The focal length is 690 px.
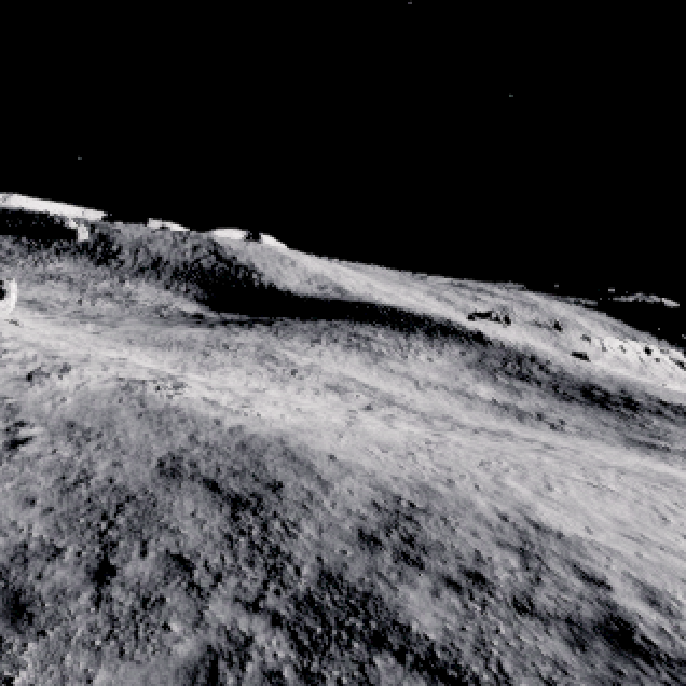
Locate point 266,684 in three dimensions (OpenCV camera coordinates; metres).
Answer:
(-0.79, 3.81, 8.23)

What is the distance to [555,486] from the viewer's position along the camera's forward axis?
57.7 feet

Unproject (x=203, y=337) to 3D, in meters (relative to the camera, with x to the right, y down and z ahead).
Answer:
(-10.16, -0.51, 53.87)

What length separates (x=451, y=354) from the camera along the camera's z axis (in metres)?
75.4

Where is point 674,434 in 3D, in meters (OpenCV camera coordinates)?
(26.68, 7.38, 53.34)

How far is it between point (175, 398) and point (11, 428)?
15.7ft

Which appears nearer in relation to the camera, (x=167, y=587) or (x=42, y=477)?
(x=167, y=587)

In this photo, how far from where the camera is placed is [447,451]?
1947 centimetres

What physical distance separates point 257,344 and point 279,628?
49.0 metres

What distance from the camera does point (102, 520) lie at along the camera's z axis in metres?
11.2

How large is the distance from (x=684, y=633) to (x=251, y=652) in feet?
21.1

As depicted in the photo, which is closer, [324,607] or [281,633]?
[281,633]

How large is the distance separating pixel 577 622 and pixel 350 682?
3745mm

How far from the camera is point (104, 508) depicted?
38.0 feet

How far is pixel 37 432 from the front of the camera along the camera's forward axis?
1402cm

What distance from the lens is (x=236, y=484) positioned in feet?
43.5

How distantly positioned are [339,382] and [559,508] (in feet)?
101

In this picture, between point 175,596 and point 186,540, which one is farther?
point 186,540

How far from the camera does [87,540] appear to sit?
417 inches

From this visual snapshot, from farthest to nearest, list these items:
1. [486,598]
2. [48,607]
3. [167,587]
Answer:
1. [486,598]
2. [167,587]
3. [48,607]

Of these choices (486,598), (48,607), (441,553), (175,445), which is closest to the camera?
(48,607)

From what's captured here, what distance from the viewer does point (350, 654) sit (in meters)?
8.90

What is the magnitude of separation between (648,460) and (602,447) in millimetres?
3524
